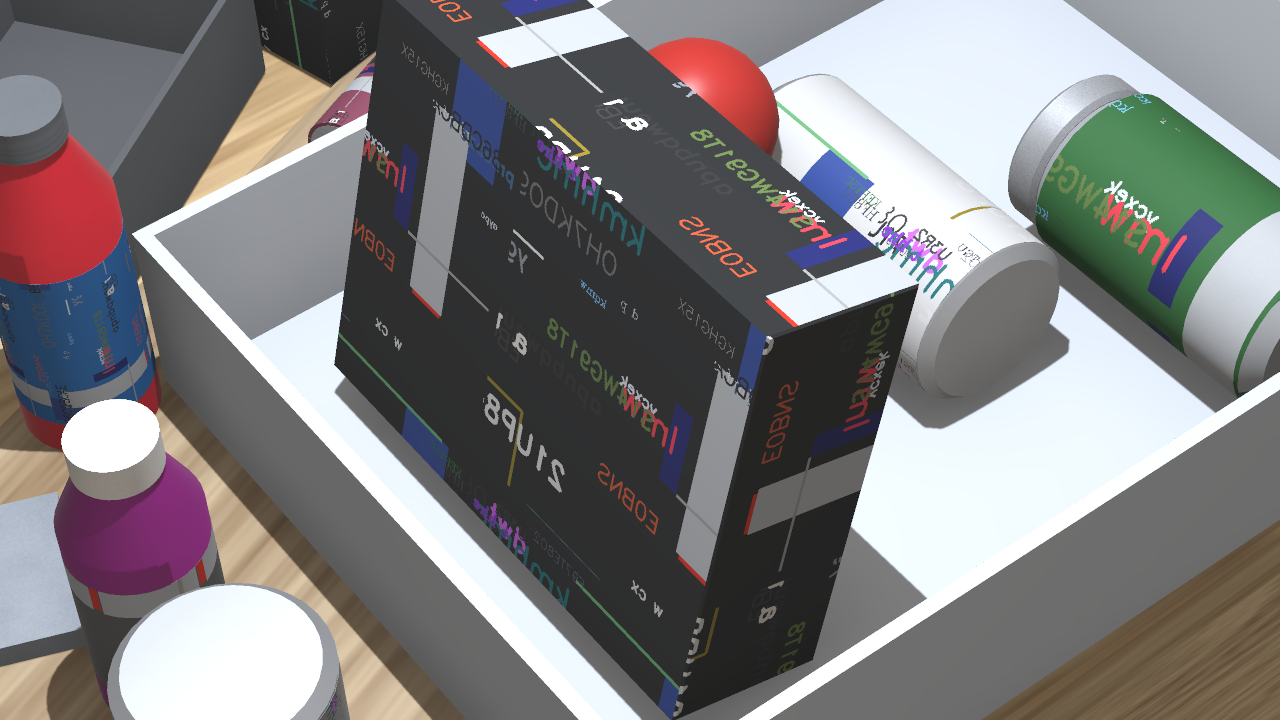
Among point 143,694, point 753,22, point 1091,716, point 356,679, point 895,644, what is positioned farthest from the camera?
point 1091,716

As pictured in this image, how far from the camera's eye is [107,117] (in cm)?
118.1

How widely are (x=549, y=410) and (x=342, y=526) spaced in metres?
0.09

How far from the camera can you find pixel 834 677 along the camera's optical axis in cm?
88.9

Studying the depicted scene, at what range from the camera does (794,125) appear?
1067mm

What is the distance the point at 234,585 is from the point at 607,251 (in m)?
0.15

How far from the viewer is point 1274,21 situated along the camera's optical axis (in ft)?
3.61

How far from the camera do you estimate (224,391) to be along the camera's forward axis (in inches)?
40.50

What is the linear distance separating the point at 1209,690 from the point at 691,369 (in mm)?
1082

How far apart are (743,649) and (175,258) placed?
9.96 inches

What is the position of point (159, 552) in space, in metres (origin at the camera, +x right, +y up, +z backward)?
(-0.149, -0.060, -0.919)

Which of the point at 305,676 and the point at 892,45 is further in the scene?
the point at 892,45

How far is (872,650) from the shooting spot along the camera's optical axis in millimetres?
896

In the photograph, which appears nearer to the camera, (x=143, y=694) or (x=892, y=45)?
(x=143, y=694)

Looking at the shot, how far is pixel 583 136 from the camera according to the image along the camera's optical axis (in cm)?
91.9

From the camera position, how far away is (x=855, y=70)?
46.57 inches

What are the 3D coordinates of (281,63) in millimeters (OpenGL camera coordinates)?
(-146, 121, -1206)

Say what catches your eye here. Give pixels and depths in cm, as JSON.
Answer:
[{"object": "bottle", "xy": [64, 270], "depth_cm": 99.8}, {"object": "jar", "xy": [1159, 223], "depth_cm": 103.5}]
